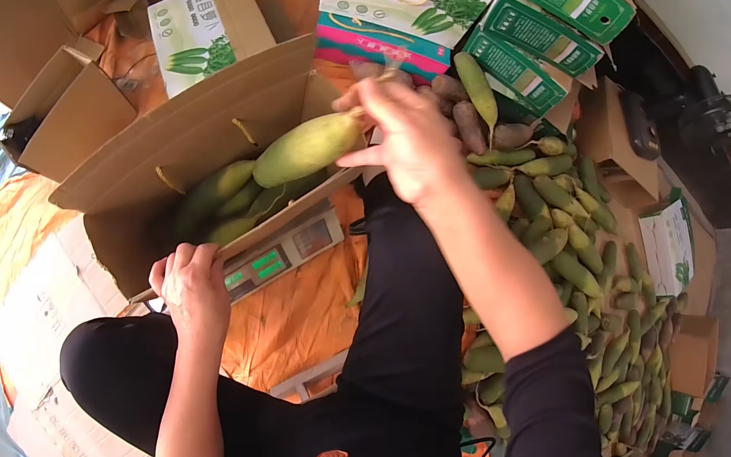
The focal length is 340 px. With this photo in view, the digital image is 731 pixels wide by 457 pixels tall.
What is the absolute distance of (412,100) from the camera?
0.27m

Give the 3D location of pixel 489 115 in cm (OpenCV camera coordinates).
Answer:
(31.7, -28.6, 77.5)

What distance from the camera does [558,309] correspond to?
26.8 centimetres

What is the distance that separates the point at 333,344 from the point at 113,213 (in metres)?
0.54

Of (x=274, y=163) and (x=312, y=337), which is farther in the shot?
(x=312, y=337)

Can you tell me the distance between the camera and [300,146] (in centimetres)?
34.0

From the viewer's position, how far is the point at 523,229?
0.84 metres

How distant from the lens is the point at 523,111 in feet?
2.86

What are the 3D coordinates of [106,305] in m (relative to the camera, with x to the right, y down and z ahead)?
(-0.613, 0.171, 0.609)

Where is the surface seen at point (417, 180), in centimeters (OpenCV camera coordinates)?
(4.1, -3.8, 26.5)

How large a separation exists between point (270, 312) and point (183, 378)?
42.2 cm

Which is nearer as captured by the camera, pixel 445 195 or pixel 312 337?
pixel 445 195

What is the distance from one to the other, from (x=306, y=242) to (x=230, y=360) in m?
0.32

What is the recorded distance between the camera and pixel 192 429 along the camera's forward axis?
0.857 ft

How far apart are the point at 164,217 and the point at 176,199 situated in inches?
1.44

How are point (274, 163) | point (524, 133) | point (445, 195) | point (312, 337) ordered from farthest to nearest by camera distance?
point (524, 133) > point (312, 337) > point (274, 163) > point (445, 195)

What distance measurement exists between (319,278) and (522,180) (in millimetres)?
609

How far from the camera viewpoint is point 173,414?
269 mm

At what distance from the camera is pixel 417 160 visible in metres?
0.25

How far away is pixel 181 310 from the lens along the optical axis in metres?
0.31

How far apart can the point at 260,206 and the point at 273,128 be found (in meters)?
0.15

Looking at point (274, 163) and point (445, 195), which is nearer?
point (445, 195)

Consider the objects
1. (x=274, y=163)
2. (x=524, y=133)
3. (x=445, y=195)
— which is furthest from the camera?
(x=524, y=133)
